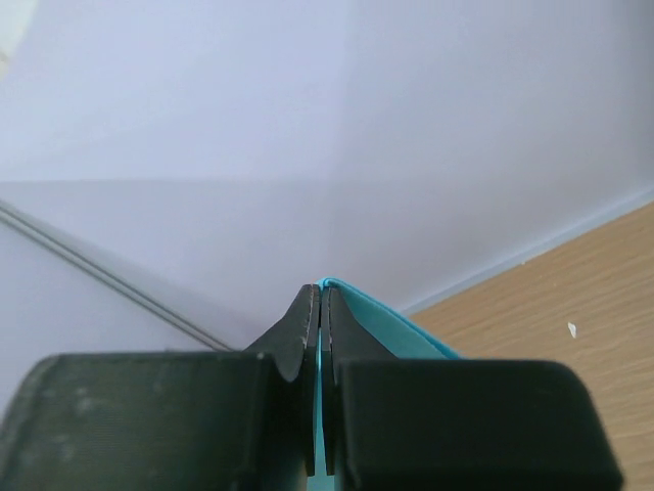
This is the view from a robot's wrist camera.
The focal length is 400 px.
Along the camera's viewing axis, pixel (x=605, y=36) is 58.0 cm out.
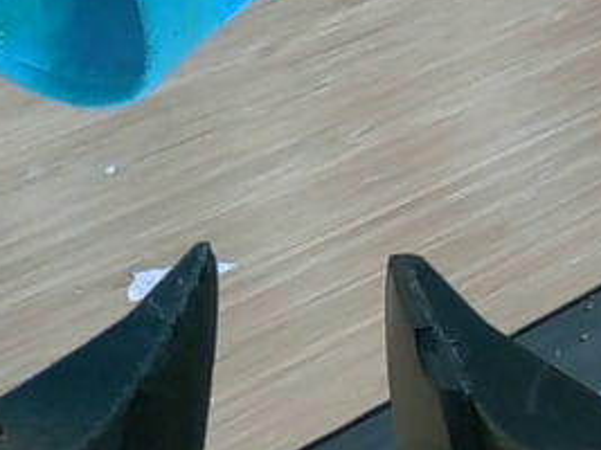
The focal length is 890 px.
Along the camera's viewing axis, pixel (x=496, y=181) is 33.3 cm out.
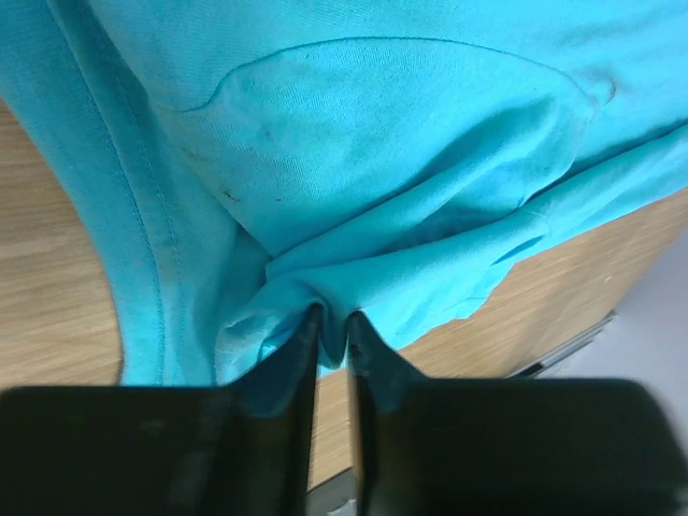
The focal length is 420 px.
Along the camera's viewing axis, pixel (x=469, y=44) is 13.4 cm out.
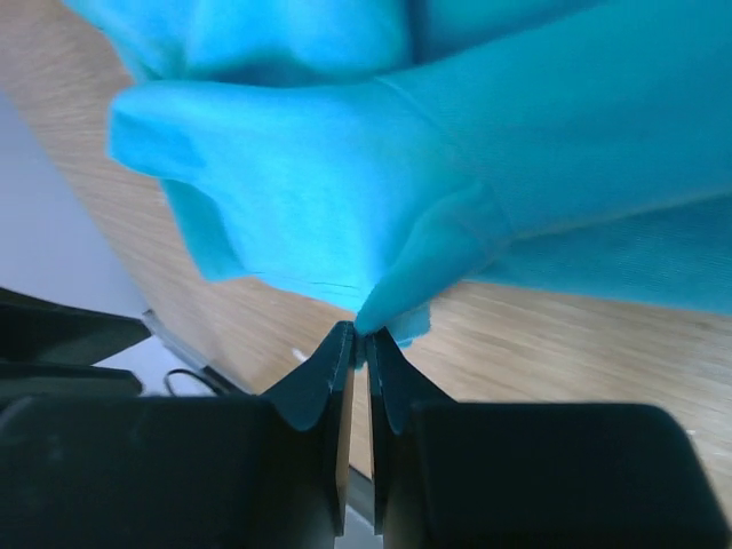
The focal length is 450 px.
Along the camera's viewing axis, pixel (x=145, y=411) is 3.4 cm out.
